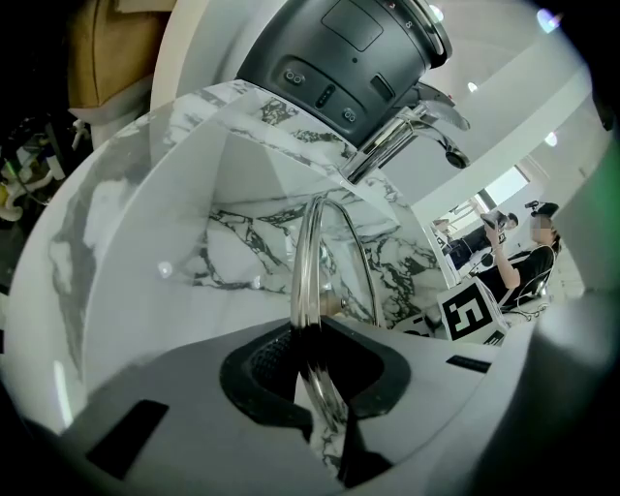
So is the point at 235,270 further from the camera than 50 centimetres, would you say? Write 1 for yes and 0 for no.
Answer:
0
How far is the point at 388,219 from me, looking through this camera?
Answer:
30.0 centimetres
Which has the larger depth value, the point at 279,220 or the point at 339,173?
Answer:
the point at 279,220
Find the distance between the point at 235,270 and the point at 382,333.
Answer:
18.7 centimetres
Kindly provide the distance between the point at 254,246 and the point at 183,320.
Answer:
14.1 centimetres
